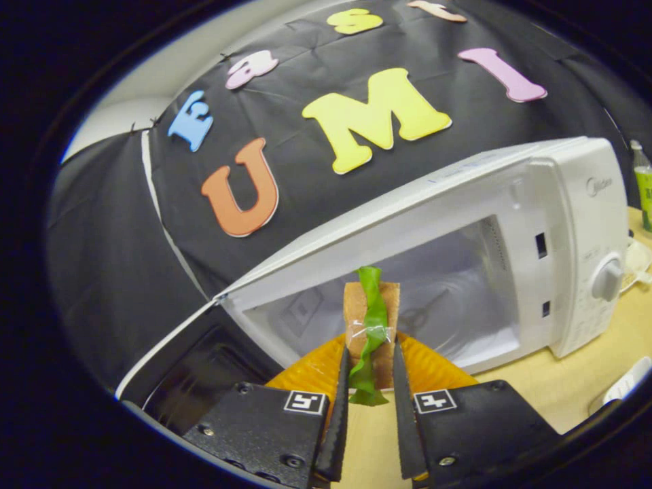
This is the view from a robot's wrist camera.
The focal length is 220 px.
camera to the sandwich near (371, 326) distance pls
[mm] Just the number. 119
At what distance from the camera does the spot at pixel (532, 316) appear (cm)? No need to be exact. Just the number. 12
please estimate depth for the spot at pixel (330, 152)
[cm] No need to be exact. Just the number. 57
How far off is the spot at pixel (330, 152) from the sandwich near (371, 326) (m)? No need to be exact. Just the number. 0.57
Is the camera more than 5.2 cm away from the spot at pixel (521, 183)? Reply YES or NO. YES
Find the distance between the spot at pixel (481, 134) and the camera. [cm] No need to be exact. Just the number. 38
